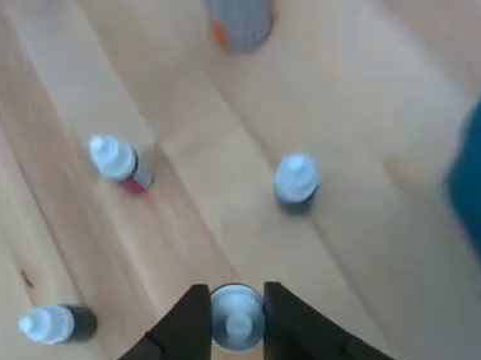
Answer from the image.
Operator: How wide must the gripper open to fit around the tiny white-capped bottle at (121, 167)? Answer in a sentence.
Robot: That'd be about 1.9 cm.
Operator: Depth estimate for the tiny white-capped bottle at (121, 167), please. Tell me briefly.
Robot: Around 19.3 cm.
